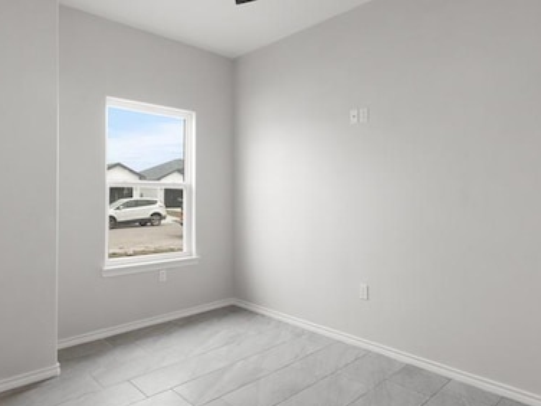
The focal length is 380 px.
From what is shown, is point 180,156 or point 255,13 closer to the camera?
point 255,13

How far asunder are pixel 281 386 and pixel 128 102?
2871 mm

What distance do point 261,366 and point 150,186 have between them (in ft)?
6.94

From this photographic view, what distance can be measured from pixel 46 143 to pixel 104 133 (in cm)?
77

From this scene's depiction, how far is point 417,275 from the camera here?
2.86 meters

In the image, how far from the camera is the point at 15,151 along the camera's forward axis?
104 inches

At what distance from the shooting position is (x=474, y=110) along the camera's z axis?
253cm

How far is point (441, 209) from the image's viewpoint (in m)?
2.71

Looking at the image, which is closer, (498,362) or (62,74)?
(498,362)

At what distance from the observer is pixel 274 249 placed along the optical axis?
404 cm

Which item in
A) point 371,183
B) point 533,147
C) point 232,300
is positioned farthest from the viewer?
point 232,300

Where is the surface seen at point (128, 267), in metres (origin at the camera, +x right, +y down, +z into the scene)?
(-1.34, 0.60, 3.68)

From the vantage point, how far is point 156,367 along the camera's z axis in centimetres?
291

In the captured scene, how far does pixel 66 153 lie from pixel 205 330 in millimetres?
2021

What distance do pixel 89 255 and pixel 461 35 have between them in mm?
3476

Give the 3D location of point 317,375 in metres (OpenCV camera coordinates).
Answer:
(0.34, 1.23, 2.77)

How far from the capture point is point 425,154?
2.79 metres

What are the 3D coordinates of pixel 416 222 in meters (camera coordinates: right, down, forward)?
(1.10, 0.14, 2.85)

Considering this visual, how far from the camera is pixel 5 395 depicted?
256 centimetres

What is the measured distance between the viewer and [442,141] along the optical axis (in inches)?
106

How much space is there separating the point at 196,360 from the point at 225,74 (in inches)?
121

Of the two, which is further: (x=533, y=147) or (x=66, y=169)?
(x=66, y=169)

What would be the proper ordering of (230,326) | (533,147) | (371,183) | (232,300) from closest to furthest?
(533,147)
(371,183)
(230,326)
(232,300)
